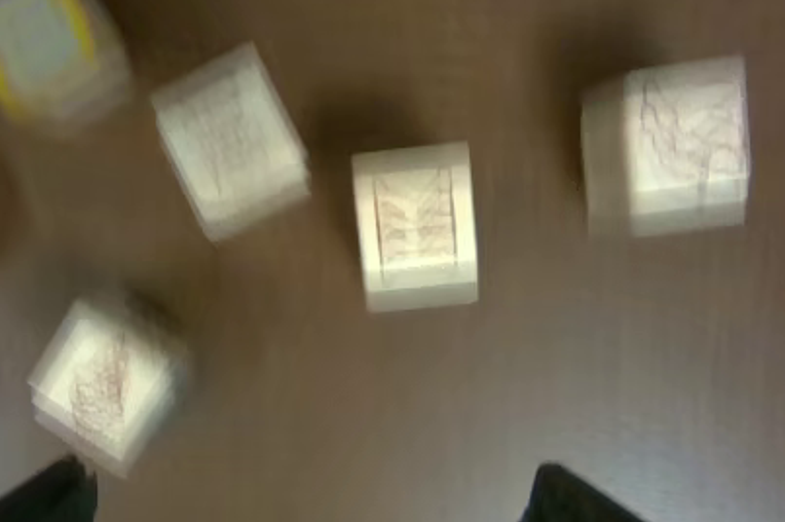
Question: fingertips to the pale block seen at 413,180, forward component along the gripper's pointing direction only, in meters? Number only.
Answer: 0.085

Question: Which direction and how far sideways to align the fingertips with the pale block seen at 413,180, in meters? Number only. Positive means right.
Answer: 0.027

